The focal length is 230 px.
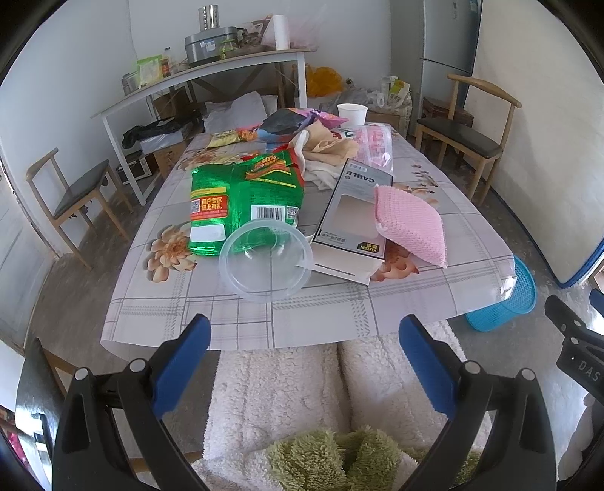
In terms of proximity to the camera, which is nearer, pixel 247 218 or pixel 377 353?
pixel 377 353

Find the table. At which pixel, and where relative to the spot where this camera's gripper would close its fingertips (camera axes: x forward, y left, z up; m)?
[271, 325], offset (0.084, 0.030, -0.035)

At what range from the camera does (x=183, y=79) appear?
28.55 inches

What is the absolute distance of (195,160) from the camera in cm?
49.8

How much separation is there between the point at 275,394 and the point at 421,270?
206 mm

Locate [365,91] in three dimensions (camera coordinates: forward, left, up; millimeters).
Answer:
(1231, -421, 1073)

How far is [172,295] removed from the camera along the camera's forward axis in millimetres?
239

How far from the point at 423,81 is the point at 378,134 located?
1.565 m

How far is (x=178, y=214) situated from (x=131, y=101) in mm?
1041

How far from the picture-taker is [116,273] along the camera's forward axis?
912 mm

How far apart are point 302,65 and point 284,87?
2.712 feet

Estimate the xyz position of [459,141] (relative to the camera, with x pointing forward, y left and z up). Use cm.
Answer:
(73.7, -67.2, 47.8)

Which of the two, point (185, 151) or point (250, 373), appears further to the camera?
point (185, 151)

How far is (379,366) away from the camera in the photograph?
0.673 feet

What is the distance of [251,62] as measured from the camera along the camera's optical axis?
717mm

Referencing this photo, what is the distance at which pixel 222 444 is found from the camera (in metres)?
0.154

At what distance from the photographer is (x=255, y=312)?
0.736ft

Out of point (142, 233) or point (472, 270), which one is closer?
point (472, 270)
